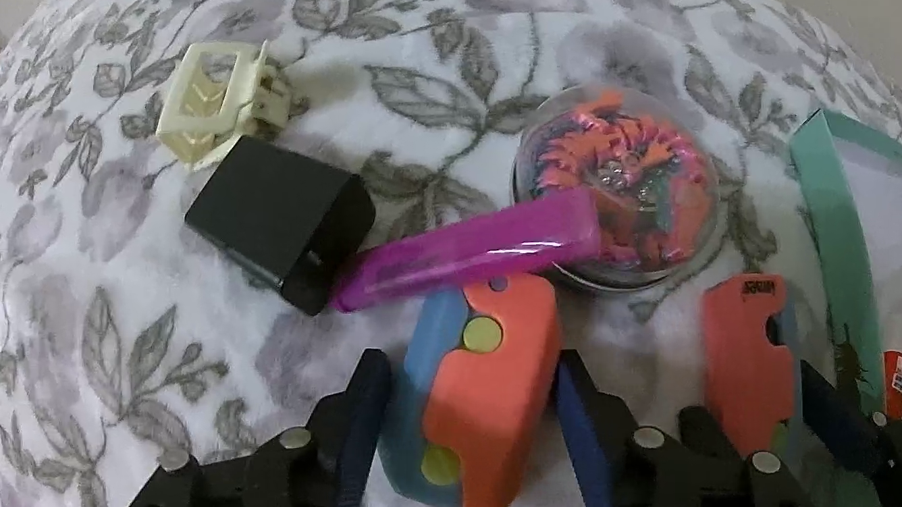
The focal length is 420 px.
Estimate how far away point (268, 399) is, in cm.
11.8
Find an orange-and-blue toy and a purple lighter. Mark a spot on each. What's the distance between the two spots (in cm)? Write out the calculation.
Orange-and-blue toy: at (474, 379), depth ≈ 10.4 cm
Purple lighter: at (530, 236), depth ≈ 10.2 cm
Offset across the image ≈ 3.9 cm
Depth offset = 10.4 - 10.2 = 0.2 cm
Distance = √(offset across the image² + depth offset²) = √(3.9² + 0.2²) = 3.9 cm
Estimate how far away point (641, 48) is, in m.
0.172
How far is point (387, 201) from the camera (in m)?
0.144
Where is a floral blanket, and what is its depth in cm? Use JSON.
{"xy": [391, 25], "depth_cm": 17.6}
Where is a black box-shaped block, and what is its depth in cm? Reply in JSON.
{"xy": [286, 215], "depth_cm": 11.0}
